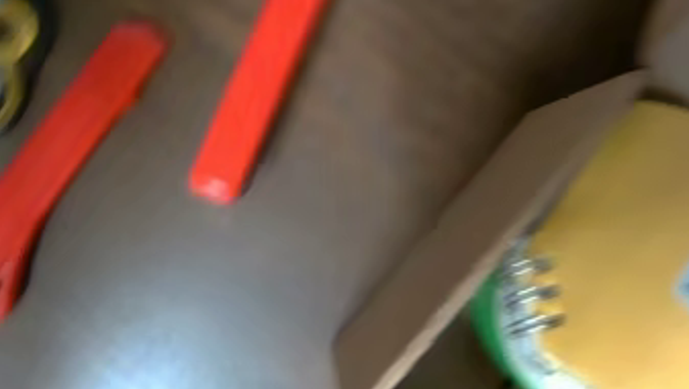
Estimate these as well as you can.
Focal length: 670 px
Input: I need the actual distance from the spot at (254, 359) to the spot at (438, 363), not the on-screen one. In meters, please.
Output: around 0.081m
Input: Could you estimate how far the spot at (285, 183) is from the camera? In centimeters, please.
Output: around 29.0cm
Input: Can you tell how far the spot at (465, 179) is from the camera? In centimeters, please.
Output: around 29.6cm
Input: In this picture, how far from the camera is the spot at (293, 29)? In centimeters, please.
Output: around 25.8cm
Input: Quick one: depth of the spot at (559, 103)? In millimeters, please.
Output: around 256mm
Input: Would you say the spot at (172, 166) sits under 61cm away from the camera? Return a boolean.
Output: true
